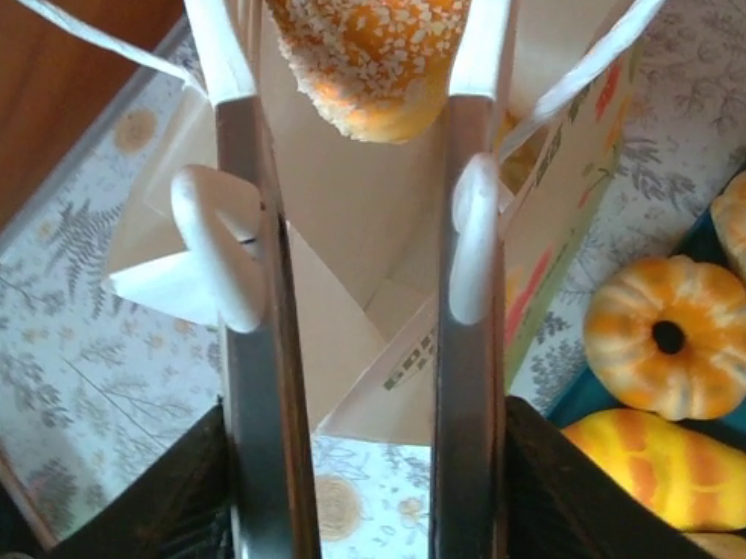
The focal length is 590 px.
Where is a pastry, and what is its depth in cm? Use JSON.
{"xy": [678, 342], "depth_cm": 31.6}
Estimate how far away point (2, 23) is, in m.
0.498
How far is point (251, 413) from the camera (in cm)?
7.9
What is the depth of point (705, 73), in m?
0.395
